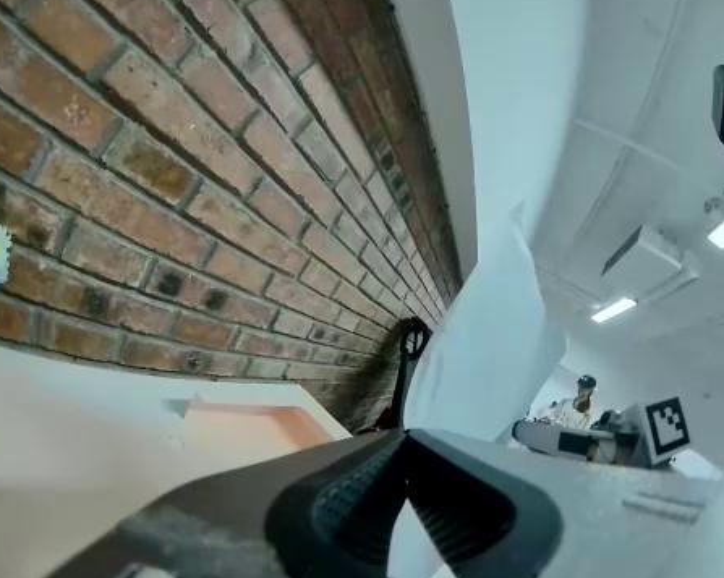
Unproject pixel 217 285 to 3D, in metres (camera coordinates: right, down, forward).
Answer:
(-0.228, -0.007, 0.368)

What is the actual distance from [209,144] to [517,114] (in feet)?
2.39

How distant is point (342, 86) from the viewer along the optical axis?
1.138 feet

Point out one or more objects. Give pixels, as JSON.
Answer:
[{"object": "paper", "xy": [498, 329]}]

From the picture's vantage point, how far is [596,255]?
7.257ft

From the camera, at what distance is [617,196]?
4.837 feet

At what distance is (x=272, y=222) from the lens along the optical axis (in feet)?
1.29

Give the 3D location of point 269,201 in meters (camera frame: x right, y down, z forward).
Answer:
(-0.147, -0.137, 0.372)

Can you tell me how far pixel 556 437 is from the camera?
16.7 cm

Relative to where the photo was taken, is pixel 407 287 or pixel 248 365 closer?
pixel 248 365

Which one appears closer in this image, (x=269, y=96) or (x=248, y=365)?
(x=269, y=96)

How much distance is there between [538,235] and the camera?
2.75 m

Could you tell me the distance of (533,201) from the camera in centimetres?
132.5

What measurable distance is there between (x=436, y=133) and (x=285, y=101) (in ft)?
1.10

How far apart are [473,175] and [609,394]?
649.0 cm

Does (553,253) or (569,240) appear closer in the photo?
(569,240)

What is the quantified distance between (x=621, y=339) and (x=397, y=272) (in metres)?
4.55

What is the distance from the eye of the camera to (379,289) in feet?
2.43
